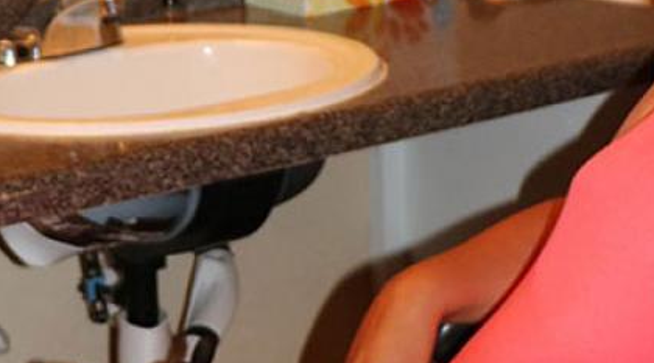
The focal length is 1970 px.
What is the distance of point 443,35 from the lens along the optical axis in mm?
2353

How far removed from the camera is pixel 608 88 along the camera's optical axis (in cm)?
223

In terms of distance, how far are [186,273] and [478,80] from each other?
2.24 ft

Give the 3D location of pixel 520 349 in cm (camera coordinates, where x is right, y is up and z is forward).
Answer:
(16, -14, 162)

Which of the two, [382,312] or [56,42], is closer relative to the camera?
[382,312]

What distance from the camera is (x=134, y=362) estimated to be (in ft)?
7.80

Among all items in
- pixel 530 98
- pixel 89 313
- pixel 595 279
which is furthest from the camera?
pixel 89 313

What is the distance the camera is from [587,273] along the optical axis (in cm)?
160

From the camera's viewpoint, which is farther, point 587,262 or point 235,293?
point 235,293

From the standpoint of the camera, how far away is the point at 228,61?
90.7 inches

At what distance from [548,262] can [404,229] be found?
1170 millimetres

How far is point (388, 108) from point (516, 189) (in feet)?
2.10

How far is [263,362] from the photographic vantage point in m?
2.76

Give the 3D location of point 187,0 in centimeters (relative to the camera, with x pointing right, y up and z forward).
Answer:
(-17, 23, 249)

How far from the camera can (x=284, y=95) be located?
202cm

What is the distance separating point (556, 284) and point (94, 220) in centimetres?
63

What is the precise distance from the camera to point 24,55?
2.21 metres

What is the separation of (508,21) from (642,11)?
0.58 ft

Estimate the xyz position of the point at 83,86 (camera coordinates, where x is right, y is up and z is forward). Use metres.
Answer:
(-0.27, 0.11, 2.23)

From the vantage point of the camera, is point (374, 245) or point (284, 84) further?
point (374, 245)

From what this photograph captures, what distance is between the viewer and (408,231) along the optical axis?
282cm

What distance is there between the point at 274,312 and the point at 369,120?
2.61 ft

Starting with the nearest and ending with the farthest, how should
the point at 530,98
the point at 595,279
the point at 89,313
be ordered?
the point at 595,279
the point at 530,98
the point at 89,313
